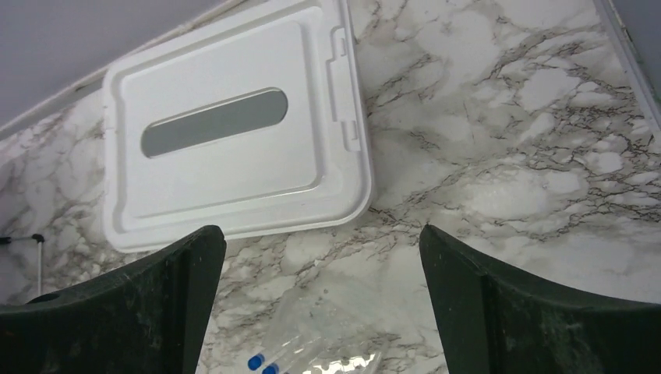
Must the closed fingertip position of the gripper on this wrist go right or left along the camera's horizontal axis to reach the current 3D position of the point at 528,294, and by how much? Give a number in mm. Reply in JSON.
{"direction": "right", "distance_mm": 47}

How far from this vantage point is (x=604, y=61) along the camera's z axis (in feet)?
1.13

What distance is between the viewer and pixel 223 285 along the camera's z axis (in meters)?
0.47

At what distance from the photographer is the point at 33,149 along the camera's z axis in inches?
25.94

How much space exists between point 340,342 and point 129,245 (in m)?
0.26

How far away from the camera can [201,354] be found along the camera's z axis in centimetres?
47.3

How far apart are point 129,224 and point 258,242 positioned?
16.5 centimetres

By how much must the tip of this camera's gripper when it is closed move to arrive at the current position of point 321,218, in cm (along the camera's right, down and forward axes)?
(-0.4, 0.5, 12.2)

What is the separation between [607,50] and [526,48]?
0.246ft

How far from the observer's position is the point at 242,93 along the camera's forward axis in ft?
1.00

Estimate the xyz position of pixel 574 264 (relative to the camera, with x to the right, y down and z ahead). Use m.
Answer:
(0.242, 0.076, 0.334)

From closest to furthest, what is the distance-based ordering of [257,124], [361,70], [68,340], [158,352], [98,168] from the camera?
1. [68,340]
2. [158,352]
3. [257,124]
4. [361,70]
5. [98,168]

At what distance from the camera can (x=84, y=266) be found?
57.4 cm

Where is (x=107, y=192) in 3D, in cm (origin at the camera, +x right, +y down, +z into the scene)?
(-23.7, 0.4, 35.3)

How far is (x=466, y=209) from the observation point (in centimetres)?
37.5

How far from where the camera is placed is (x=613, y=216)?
32.8 centimetres

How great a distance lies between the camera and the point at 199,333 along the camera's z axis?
12.2 cm

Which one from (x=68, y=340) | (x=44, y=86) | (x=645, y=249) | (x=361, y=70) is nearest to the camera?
(x=68, y=340)

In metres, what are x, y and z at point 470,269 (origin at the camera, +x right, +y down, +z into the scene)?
(0.038, 0.022, 0.093)

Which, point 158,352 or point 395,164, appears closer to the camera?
point 158,352

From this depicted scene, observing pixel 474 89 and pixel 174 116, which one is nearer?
pixel 174 116

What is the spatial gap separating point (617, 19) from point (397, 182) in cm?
28.3

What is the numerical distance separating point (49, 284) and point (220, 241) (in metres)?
0.66

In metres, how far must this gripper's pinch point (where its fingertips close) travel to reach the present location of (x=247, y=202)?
0.16

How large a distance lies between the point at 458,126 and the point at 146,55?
13.79 inches

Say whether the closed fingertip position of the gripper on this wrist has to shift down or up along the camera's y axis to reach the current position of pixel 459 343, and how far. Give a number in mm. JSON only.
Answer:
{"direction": "down", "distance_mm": 28}

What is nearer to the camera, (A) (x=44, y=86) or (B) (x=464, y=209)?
(B) (x=464, y=209)
